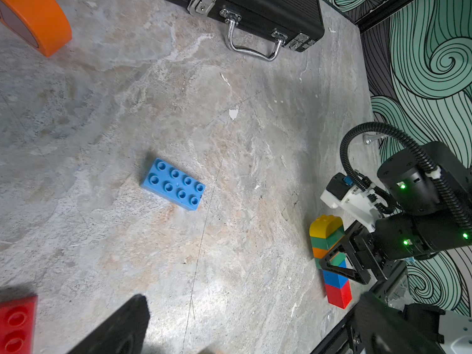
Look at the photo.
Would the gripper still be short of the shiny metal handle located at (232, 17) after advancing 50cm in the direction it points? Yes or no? no
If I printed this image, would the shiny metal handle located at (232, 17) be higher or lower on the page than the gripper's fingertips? higher
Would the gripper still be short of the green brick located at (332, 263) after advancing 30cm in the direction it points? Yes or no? no
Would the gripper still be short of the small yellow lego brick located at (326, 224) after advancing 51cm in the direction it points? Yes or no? no
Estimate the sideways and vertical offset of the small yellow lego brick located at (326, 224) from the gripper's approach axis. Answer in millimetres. 131mm to the right and 146mm down
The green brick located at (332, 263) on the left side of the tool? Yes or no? no
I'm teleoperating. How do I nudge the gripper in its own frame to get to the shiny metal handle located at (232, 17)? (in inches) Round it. 1in to the left, 6in up and 12in forward
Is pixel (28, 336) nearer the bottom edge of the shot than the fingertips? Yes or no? yes
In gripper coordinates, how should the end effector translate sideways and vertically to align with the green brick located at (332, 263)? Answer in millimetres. 141mm to the right and 203mm down
